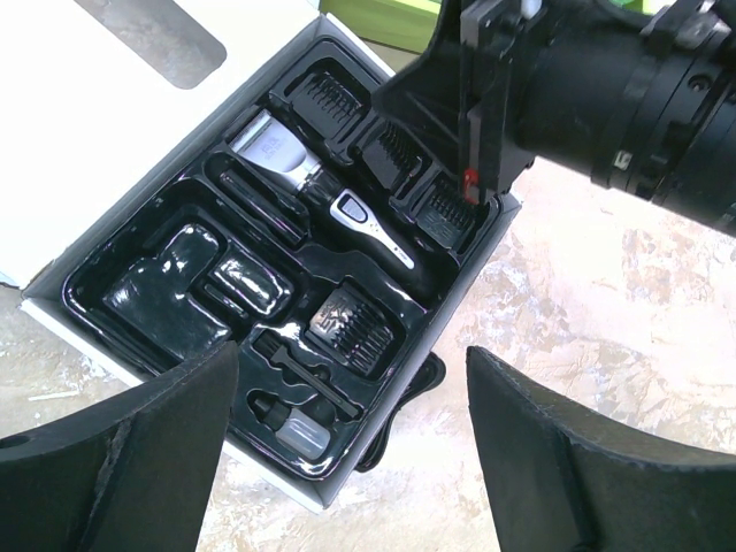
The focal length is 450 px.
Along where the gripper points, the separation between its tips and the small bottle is 0.038 metres.
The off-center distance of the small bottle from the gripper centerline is 0.043 metres to the left.
